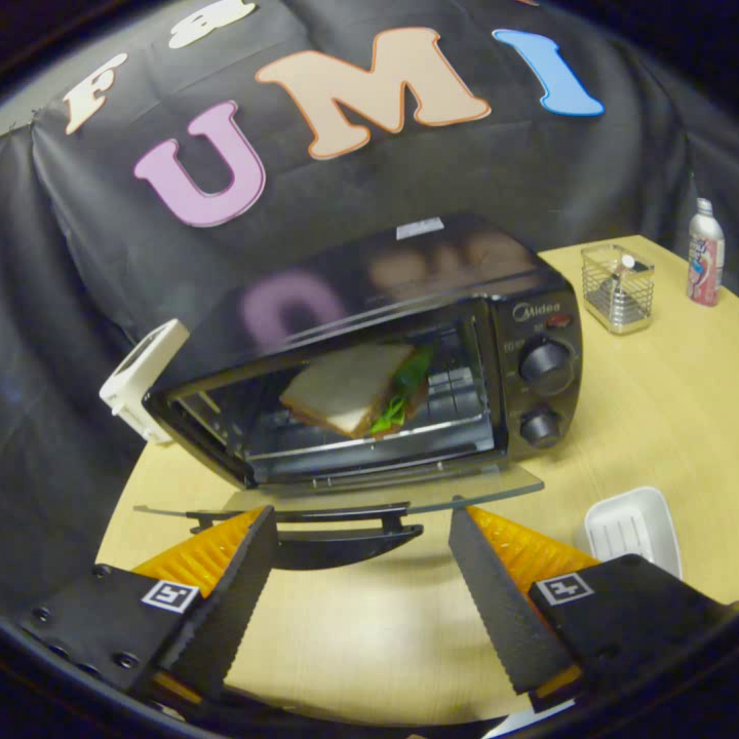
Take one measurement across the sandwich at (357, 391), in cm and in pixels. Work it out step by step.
Real size ~ 13.8 cm
Endpoints: (284, 391), (427, 391)
Size in the image = 427 - 284 = 143 px
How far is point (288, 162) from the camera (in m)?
0.496
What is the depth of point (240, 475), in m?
0.317
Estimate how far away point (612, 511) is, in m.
0.204
